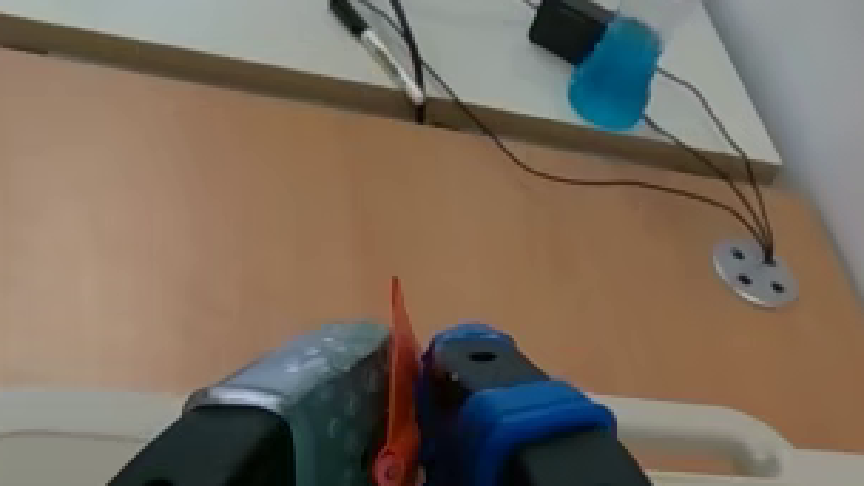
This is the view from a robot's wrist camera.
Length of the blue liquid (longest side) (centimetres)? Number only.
9.1
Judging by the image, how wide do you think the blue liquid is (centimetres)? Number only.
5.9
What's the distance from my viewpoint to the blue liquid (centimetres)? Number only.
92.6
